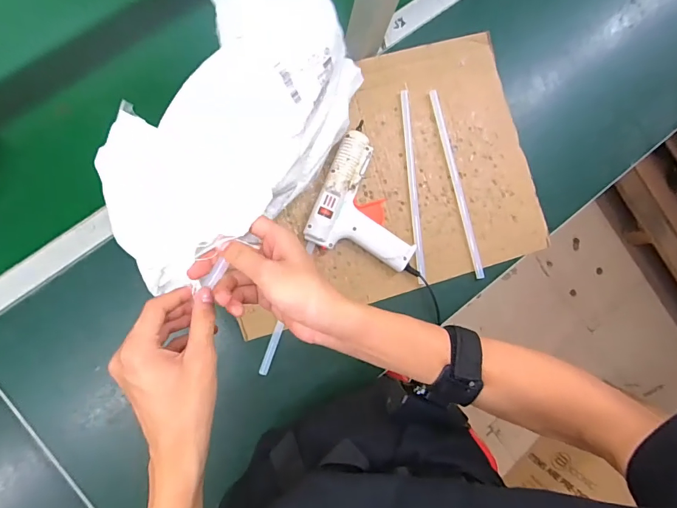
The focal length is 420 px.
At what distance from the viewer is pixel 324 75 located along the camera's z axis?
1.279 feet

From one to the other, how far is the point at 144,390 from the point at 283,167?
21.2cm

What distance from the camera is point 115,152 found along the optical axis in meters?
0.317

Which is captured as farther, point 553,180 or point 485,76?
point 553,180

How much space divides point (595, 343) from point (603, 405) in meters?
1.353

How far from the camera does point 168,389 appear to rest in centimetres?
31.0

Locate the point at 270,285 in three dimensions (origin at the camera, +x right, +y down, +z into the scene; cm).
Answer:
(-5.4, 2.6, 33.5)

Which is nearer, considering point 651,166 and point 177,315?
point 177,315

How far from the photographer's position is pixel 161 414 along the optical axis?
1.011 ft

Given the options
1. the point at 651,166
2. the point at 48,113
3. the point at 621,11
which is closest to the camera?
the point at 48,113

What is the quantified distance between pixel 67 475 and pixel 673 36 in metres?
1.194

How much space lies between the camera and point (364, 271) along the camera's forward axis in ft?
2.066

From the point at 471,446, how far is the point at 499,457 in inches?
46.71

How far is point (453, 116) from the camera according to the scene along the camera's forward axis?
0.665 meters

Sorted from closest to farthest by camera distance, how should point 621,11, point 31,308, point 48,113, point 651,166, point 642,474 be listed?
point 642,474, point 31,308, point 48,113, point 621,11, point 651,166

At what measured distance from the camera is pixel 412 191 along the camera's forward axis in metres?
0.636

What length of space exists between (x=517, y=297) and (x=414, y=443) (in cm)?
118.6

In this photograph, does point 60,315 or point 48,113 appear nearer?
point 60,315

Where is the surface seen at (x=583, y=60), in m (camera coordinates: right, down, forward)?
(0.426, -0.336, 0.724)

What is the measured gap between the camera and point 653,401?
1479 millimetres

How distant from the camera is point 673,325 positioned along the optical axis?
1.466 metres

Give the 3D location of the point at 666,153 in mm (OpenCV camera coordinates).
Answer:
(1007, -309, 1281)

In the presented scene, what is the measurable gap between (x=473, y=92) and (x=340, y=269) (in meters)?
0.358
